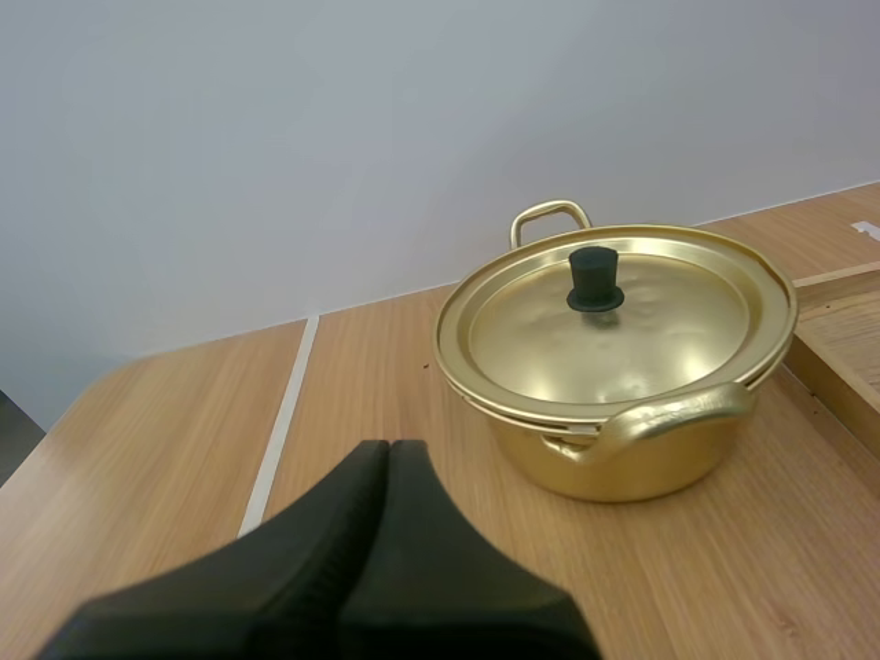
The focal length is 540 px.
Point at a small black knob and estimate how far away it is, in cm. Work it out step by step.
Position in the image: (593, 279)
Edges: (596, 246), (596, 311)
Apparent size = 311 - 246 = 65 px
Physical size ≈ 3.1 cm
Depth = focal length * physical size / apparent size = 540 * 3.1 / 65 = 25.8 cm
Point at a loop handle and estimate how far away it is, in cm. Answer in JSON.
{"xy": [673, 414], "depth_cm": 17.2}
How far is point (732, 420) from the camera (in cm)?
17.5
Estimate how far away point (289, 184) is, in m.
0.422
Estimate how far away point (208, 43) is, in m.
0.364
